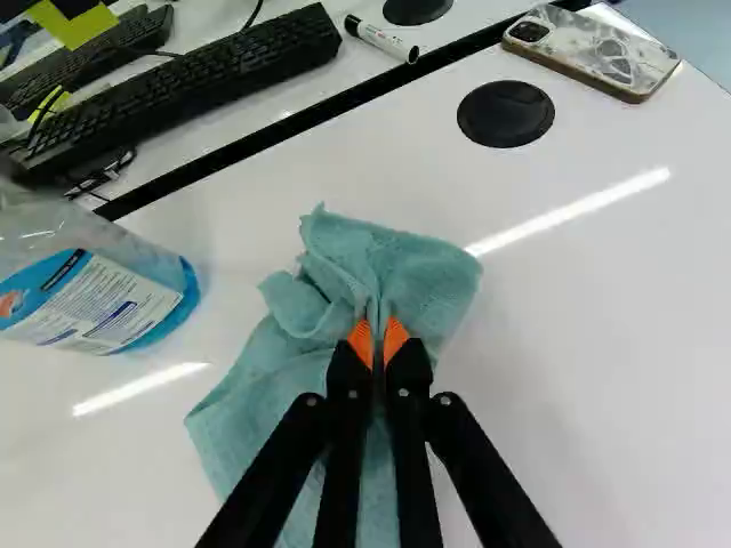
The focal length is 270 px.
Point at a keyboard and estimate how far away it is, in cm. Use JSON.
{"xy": [141, 31], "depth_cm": 43.1}
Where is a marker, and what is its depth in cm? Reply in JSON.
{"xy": [392, 45], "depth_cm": 30.7}
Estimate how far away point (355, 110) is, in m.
0.309
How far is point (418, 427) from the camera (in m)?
0.111
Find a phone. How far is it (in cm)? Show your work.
Pixel: (620, 63)
Endpoints: (520, 19), (664, 82)
Size in the image = √((664 - 520)² + (82 - 19)²) = 157 px
Actual size ≈ 16.1 cm
Distance from the camera = focal length · actual size / size in the image = 270 · 16.1 / 157 = 27.7 cm
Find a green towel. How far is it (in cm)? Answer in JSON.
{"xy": [363, 268], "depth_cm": 16.6}
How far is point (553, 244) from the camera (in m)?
0.218
